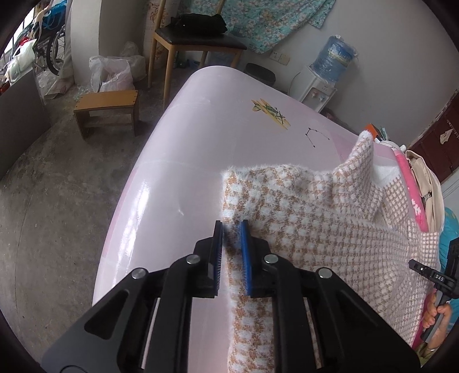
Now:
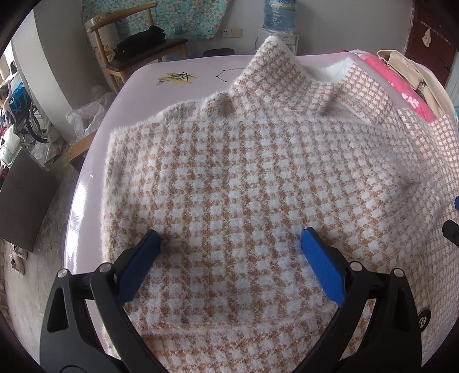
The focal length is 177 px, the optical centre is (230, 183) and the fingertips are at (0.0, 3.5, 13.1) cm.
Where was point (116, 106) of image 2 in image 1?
[201, 107]
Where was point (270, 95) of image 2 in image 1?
[355, 194]
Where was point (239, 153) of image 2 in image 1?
[340, 246]
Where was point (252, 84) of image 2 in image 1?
[351, 179]
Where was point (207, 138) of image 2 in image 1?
[327, 229]
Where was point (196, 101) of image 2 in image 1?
[307, 171]
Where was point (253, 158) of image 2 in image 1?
[345, 252]
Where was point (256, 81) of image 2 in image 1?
[353, 177]
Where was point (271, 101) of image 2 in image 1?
[354, 199]
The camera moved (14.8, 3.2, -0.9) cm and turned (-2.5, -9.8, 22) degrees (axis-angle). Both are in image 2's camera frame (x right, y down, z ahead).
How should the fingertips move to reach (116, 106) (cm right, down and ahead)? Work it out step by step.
Same point in image 1: (201, 107)
Lens distortion: too large to triangulate
Depth ≈ 22.0 cm
Right of the camera ≈ -18.5 cm
Down from the camera ≈ -12.4 cm
From the fingertips = (right, down, depth) - fingertips = (-18.5, -12.4, 22.0) - (0.0, 3.5, 13.1) = (-18.5, -15.9, 8.9) cm
Would the fingertips close on that exact spot? no
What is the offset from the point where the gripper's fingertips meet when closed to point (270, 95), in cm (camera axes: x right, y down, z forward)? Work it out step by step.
Same point in image 1: (355, 194)
Lens distortion: too large to triangulate
Depth ≈ 17.5 cm
Right of the camera ≈ 4.4 cm
Down from the camera ≈ -9.7 cm
From the fingertips = (right, down, depth) - fingertips = (4.4, -9.7, 17.5) - (0.0, 3.5, 13.1) = (4.4, -13.2, 4.4) cm
Would the fingertips close on that exact spot? no
